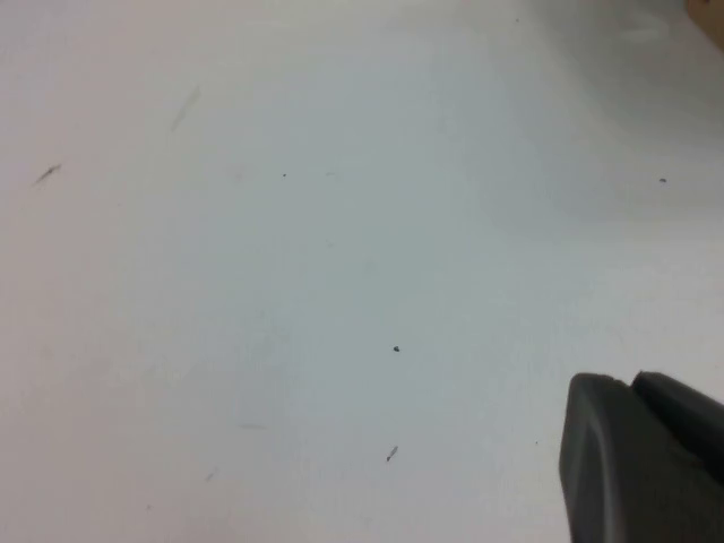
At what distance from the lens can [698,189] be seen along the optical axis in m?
0.34

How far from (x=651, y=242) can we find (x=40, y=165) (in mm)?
366

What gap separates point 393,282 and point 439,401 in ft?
0.24

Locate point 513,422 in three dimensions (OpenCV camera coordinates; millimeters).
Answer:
(58, 50, 256)

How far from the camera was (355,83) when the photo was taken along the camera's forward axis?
1.545 feet

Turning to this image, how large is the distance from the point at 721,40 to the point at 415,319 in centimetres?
29.4

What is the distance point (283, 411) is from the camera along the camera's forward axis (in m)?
0.27

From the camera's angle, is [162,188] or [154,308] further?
[162,188]

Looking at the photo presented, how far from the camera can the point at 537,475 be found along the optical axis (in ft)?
0.78

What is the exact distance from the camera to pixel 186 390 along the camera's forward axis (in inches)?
11.36

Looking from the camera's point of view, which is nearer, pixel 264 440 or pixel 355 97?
pixel 264 440

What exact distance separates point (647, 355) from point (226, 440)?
0.549 feet

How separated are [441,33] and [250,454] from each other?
36.8 centimetres

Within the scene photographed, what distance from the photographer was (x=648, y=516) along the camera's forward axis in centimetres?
6.8

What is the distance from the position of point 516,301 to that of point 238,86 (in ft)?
0.94

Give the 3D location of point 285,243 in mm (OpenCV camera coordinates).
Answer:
(-37, -22, 352)

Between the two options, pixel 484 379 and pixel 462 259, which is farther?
pixel 462 259

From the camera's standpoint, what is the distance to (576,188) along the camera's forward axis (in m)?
0.35

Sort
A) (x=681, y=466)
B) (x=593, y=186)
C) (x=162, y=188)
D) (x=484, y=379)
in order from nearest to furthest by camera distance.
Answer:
(x=681, y=466) < (x=484, y=379) < (x=593, y=186) < (x=162, y=188)

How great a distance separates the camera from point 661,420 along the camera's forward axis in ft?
0.31

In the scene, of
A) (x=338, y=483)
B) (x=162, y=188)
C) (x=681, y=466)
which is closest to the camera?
(x=681, y=466)

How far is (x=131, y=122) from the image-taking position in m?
0.47

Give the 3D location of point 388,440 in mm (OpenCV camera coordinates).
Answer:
(12, 58, 257)
